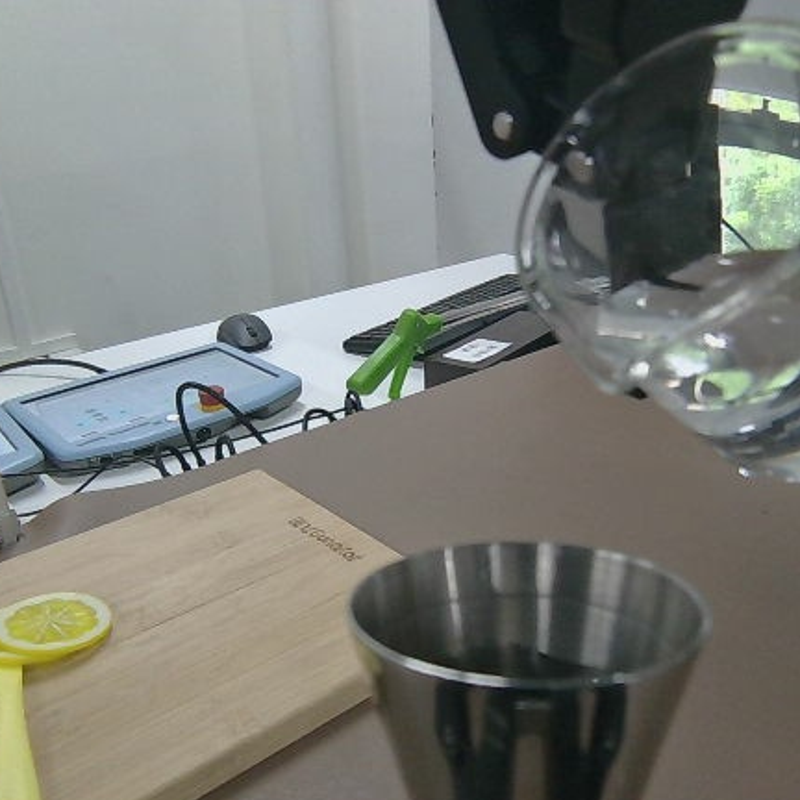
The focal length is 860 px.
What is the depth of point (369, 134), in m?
2.50
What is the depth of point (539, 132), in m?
0.18
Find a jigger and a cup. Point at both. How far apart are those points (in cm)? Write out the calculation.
Jigger: pixel (530, 663), depth ≈ 13.2 cm
Cup: pixel (712, 230), depth ≈ 14.8 cm
Offset in the image plane ≈ 7.8 cm
Depth offset = 14.8 - 13.2 = 1.6 cm
Distance = sqrt(offset in the image plane^2 + depth offset^2) = sqrt(7.8^2 + 1.6^2) = 8.0 cm
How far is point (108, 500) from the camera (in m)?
0.62
